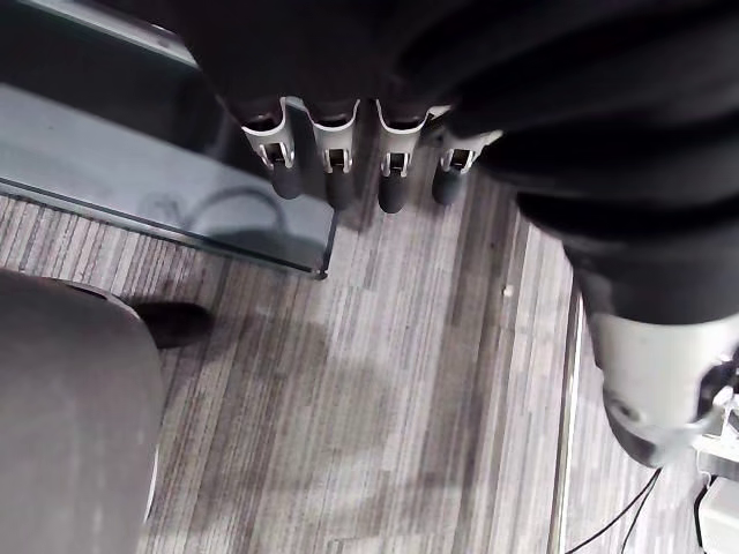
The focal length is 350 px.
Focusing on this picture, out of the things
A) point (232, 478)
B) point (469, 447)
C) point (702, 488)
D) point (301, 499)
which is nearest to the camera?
point (232, 478)

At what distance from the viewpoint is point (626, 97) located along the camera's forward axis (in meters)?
0.050

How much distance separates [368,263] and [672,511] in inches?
52.05

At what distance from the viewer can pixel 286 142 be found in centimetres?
13.2

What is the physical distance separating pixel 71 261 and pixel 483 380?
2.586ft

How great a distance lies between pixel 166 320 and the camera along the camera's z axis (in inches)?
19.35

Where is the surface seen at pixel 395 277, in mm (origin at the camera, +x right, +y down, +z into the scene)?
(31, -21, 731)

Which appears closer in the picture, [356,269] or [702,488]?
[356,269]

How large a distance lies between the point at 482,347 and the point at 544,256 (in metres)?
0.330

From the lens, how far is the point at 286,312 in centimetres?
62.3

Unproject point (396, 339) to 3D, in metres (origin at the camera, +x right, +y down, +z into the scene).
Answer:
(0.033, 0.107, 0.721)

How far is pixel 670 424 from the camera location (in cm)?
10.5

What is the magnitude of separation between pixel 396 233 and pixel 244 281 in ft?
1.049

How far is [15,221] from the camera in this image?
1.509 ft

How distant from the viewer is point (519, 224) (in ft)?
3.012

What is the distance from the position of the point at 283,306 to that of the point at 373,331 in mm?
184

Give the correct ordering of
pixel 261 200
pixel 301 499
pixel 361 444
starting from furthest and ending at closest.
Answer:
pixel 361 444
pixel 301 499
pixel 261 200

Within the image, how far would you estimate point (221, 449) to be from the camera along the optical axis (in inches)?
22.09

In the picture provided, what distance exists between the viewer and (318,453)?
63.1cm

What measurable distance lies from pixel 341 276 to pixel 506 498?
2.145 ft

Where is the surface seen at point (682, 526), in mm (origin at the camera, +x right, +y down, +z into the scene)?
(1014, 804, 1166)

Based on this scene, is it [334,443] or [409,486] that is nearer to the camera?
[334,443]

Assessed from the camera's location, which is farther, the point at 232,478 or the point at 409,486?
the point at 409,486
